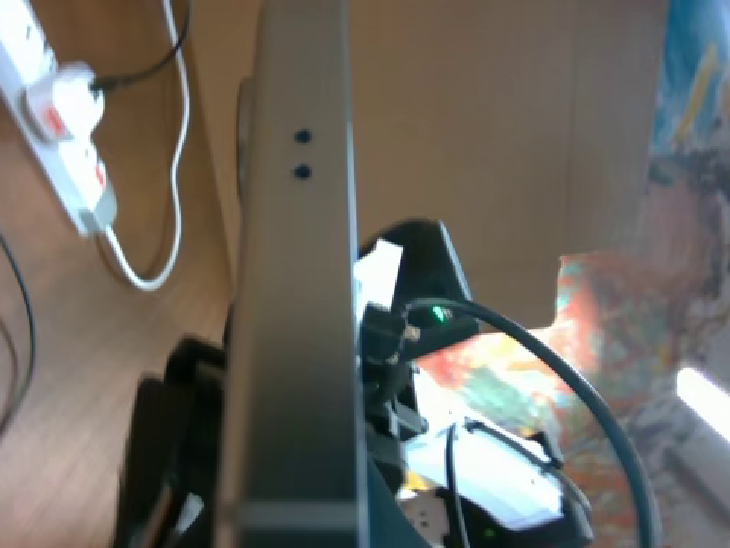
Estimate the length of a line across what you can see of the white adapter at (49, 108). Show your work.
Actual size ≈ 6.8 cm
Opposite edges: (18, 127), (88, 87)
Size in pixels = √((88 − 18)² + (127 − 87)²) = 81 px
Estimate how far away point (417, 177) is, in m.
0.892
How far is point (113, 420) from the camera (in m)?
0.509
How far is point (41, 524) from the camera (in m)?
0.392
